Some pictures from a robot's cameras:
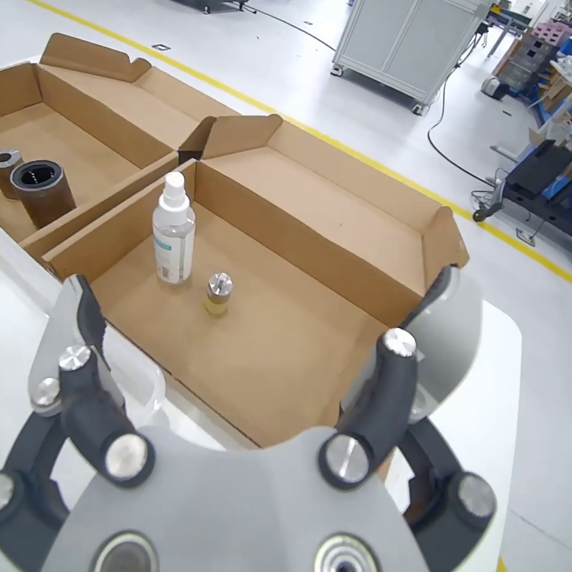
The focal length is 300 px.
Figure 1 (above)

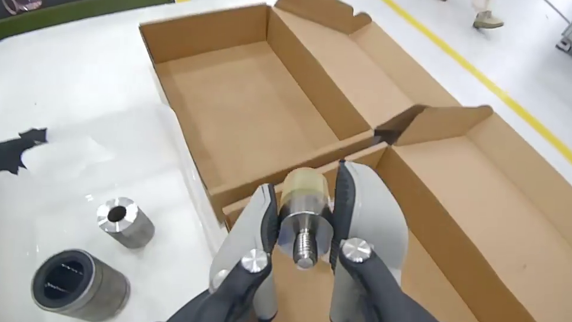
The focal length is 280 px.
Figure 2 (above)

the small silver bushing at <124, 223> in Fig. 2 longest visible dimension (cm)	6.1
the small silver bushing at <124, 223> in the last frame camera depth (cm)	27.2
